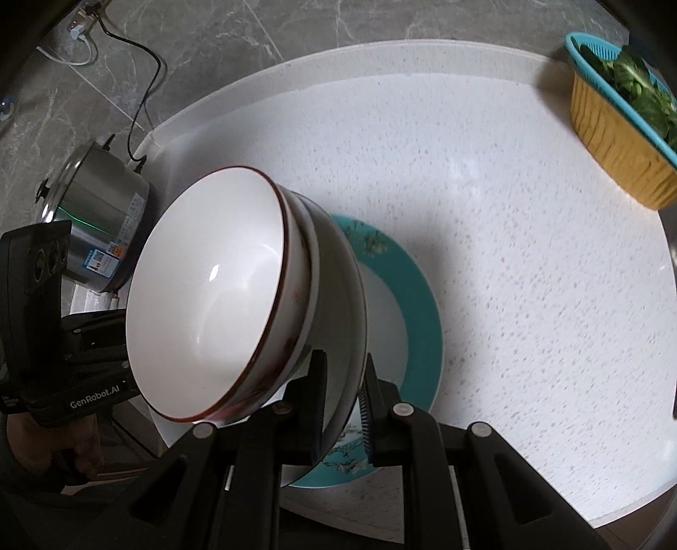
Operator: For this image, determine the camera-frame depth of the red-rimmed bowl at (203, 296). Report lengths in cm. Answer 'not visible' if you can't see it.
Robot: 14.9
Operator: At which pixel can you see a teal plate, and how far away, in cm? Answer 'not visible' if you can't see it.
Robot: (419, 305), 15.6 cm
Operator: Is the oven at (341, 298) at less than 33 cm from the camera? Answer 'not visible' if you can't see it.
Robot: not visible
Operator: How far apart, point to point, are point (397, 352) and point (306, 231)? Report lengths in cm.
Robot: 10.5
